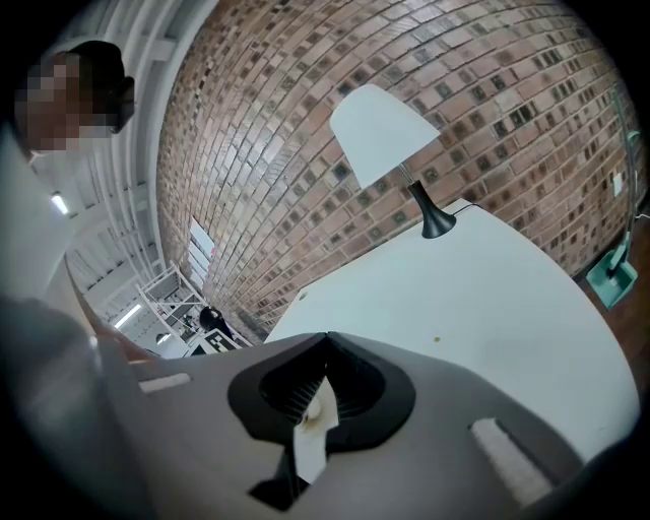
The distance of the white-shaded lamp at (382, 126) from the spot at (336, 317) is about 43 centimetres.
The depth gap between the white-shaded lamp at (382, 126) and the farther spot at (358, 165) is 8 centimetres.
The spot at (374, 230) and the spot at (410, 335) are 40 centimetres apart.
The camera's distance to the spot at (336, 317) comes out to 38 centimetres.
The straight-line distance between the spot at (464, 270) and the spot at (195, 348) is 43 centimetres.
The difference in camera distance, the spot at (280, 228) minus the spot at (195, 348), is 52 centimetres.
In this image, the depth of the spot at (464, 270) is roughly 20 centimetres.
The direct distance between the spot at (358, 165) and the spot at (280, 228) works out to 48 centimetres.
